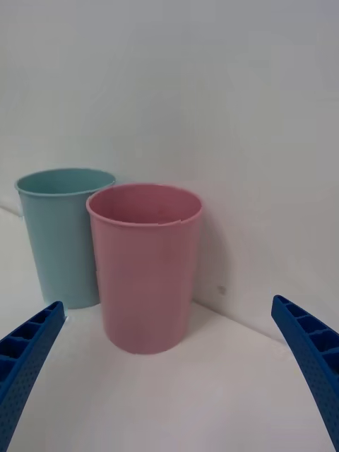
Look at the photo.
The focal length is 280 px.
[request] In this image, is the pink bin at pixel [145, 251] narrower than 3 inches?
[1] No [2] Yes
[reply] 1
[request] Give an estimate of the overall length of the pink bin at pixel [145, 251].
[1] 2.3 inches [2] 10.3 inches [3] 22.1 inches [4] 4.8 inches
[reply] 2
